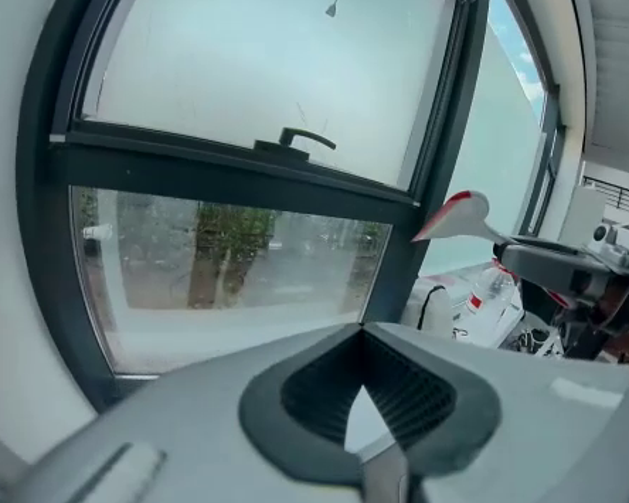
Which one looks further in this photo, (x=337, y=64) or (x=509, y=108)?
(x=509, y=108)

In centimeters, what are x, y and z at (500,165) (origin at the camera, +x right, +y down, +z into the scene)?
(109.9, -49.2, 89.9)

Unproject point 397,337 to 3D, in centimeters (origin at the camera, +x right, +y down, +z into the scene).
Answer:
(3.6, 4.0, 9.1)

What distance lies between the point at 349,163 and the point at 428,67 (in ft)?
1.428

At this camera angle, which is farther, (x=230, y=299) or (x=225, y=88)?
(x=230, y=299)

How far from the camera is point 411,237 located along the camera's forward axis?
0.640 m

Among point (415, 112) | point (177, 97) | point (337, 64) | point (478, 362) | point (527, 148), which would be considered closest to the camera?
point (478, 362)

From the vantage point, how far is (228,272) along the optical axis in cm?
56.5

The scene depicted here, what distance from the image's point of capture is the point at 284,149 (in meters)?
0.408

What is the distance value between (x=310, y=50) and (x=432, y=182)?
489 mm

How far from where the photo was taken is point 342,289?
779 millimetres

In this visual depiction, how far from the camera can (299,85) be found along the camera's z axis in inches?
15.14

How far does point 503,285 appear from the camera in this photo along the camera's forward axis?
1039 millimetres

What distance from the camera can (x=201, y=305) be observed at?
0.581 meters

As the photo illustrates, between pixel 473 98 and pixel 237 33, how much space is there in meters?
0.921

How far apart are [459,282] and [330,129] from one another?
132.1cm

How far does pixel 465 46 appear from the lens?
0.367 meters

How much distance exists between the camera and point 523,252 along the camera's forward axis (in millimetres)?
136

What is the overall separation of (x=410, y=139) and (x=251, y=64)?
0.489 m

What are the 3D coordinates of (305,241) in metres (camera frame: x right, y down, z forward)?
(-0.027, -0.028, 0.614)

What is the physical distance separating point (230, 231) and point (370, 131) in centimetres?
44.5

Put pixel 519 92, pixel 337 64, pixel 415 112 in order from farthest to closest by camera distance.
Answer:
pixel 519 92 > pixel 415 112 > pixel 337 64

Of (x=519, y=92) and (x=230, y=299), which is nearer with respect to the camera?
(x=230, y=299)
